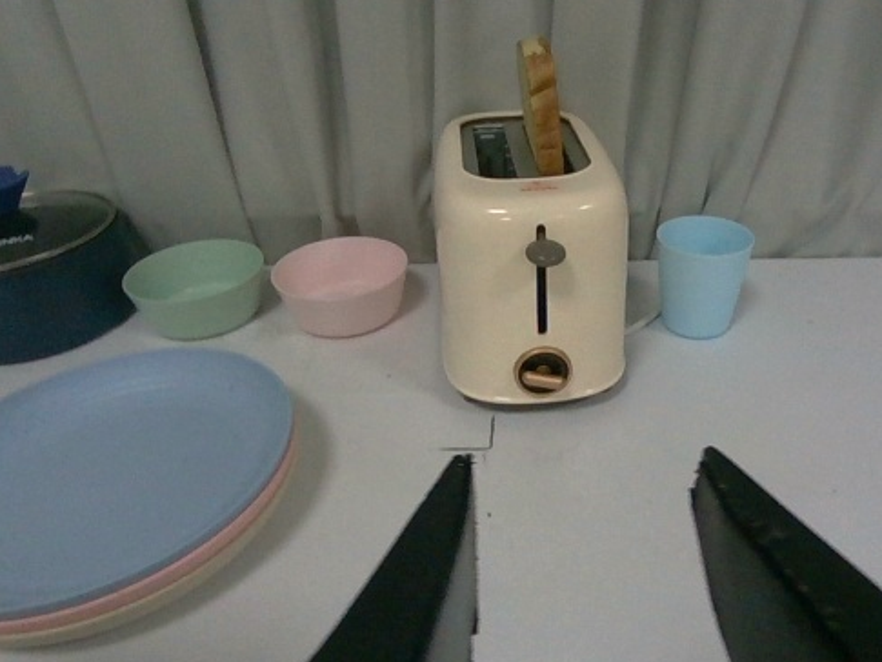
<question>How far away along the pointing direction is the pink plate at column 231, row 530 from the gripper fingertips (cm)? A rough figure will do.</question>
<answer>19 cm</answer>
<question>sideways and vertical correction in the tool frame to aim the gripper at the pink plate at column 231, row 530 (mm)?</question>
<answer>146 mm to the left and 223 mm down</answer>
